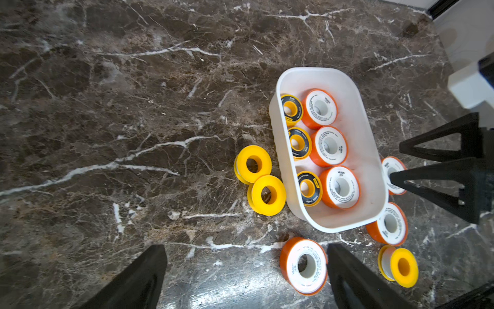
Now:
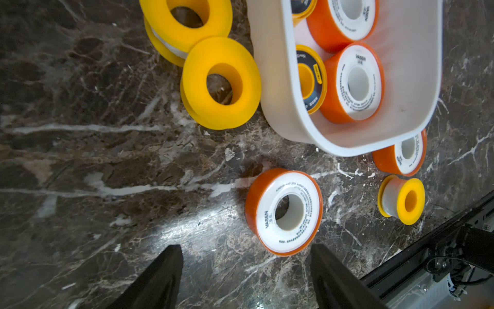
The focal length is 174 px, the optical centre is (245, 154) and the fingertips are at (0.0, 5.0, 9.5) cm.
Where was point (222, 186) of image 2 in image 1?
[266, 246]
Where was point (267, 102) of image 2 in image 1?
[289, 200]
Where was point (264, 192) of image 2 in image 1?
[290, 251]
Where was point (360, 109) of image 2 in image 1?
[345, 201]
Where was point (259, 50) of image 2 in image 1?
[284, 177]
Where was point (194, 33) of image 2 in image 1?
[256, 175]
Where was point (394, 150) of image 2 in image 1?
[378, 226]
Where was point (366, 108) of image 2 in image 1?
[349, 200]
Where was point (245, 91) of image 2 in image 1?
[278, 197]
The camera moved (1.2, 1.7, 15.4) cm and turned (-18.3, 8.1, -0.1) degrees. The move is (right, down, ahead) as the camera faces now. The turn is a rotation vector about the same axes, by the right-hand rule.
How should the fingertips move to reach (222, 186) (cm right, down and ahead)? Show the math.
Match in image 1: (266, 246)
Lens distortion: small
Corrected for the turn = (266, 246) rotated by (18.3, -8.1, 0.1) degrees = (240, 183)
Shift in x = 240 - 222 = 18 px
Pixels from centre = 240 - 245 = -5 px
Depth = (focal length * move right - pixels from centre * move ahead) / shift = (174 * 1.2 - (-5) * 15.4) / 18 = (208.8 - (-77)) / 18 = 285.8 / 18 = 15.9 cm
Right of the camera ~ -2.0 cm
Down from the camera ~ 2.7 cm
From the fingertips = (right, down, depth) - fingertips = (-2.0, 2.7, 15.9) - (0.0, 5.0, 9.5) = (-2.0, -2.3, 6.4) cm
Between the fingers? no
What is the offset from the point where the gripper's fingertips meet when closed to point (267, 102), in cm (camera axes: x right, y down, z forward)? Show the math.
Match in image 1: (289, 200)
Lens distortion: small, but non-square pixels can throw off triangulation
Estimated depth ~ 13.7 cm
Right of the camera ~ 1.8 cm
Down from the camera ~ -3.8 cm
From the fingertips = (right, down, depth) - fingertips = (1.8, -3.8, 13.7) - (0.0, 5.0, 9.5) = (1.8, -8.8, 4.2) cm
Between the fingers? no
